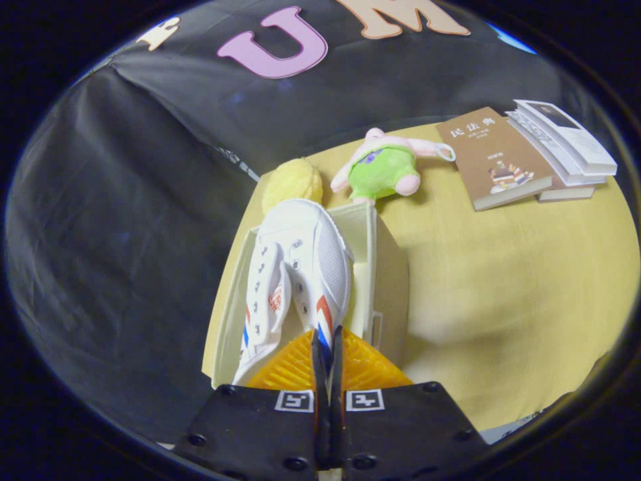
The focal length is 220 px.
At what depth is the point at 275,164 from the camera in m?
0.84

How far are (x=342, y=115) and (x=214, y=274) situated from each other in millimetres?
776

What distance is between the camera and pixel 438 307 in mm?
279

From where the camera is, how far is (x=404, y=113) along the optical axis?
546 mm

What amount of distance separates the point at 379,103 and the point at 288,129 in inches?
12.95

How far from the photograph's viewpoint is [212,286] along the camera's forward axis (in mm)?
722

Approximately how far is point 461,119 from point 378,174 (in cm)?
29.4

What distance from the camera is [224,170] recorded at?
0.81 meters

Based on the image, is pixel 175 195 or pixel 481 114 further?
pixel 175 195

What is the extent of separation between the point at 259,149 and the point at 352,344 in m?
0.85

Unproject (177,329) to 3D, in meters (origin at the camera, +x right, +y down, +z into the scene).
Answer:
(-0.489, 0.334, 0.568)

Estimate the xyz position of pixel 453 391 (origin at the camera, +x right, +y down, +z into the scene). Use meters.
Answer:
(0.189, 0.248, 0.194)

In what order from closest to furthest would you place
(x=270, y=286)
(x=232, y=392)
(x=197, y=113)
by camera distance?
(x=232, y=392), (x=270, y=286), (x=197, y=113)

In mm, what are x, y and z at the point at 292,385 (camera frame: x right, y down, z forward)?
(-14, 73, 76)

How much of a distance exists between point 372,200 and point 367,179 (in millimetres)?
48

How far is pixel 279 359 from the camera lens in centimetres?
9.9

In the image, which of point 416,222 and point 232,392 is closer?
point 232,392

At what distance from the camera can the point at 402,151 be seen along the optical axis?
0.34 metres

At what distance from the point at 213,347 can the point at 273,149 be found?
0.80 metres

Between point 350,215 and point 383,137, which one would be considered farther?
point 383,137

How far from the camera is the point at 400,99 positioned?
1.648 ft

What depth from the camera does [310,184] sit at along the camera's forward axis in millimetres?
465

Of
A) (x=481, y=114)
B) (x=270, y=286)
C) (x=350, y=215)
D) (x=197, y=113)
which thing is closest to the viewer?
(x=270, y=286)
